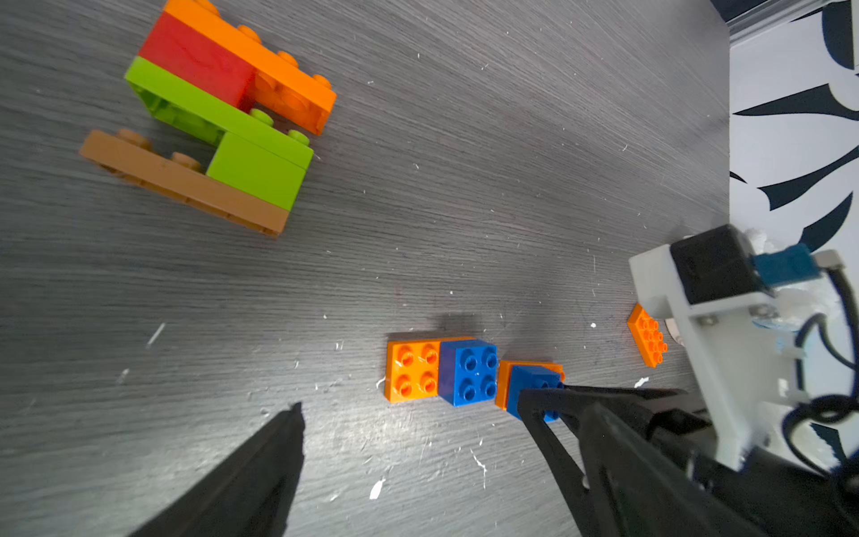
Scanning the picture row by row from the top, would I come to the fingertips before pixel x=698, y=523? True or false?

true

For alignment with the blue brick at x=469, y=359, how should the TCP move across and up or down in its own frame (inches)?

right by 0.8 inches / down by 1.6 inches

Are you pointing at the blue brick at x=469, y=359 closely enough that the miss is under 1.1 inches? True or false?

false

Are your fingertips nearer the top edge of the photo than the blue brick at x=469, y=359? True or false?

false

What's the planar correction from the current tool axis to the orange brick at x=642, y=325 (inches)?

right by 8.8 inches / down by 4.6 inches

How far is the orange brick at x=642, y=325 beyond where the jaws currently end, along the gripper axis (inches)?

7.7 inches

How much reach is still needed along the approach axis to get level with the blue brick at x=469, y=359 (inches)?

2.7 inches

